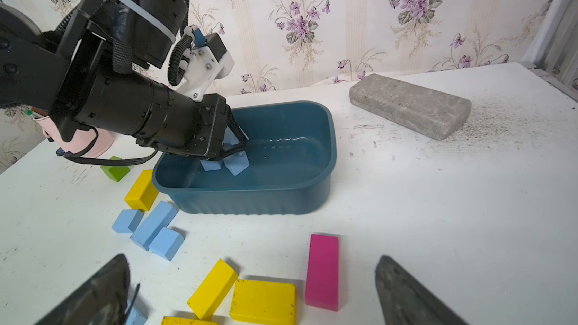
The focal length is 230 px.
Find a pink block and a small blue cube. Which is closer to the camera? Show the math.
Pink block: at (322, 283), depth ≈ 22.1 cm
Small blue cube: at (167, 242), depth ≈ 29.6 cm
Comparison: 22.1 < 29.6
Answer: pink block
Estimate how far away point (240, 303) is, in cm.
22.4
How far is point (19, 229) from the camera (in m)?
0.402
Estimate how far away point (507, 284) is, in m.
0.199
